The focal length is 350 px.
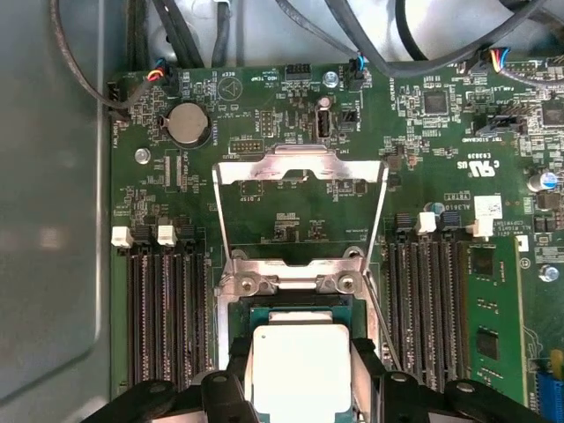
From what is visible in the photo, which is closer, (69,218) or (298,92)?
(69,218)

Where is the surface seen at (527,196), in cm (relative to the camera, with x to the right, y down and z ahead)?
(12.1, -0.9, 16.9)

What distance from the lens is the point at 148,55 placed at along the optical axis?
0.193 m

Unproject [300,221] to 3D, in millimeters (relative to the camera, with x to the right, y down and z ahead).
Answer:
(10, 3, 170)

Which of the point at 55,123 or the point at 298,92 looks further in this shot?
the point at 298,92

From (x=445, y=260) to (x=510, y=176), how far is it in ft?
0.177

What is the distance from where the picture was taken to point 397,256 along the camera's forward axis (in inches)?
6.50

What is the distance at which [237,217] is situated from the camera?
170 millimetres

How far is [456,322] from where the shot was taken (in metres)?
0.161

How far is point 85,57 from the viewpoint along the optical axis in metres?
0.157

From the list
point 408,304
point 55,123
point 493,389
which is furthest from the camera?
point 408,304

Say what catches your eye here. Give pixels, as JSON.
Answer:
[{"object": "cpu cover", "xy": [304, 160]}]

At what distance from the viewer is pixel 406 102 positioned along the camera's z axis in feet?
0.568

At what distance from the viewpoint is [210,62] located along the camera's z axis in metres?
0.192

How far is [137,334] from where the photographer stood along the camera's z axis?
16.5 centimetres

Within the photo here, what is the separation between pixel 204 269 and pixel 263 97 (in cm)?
9.0

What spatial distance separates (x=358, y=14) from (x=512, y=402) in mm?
186

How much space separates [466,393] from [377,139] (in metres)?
0.114
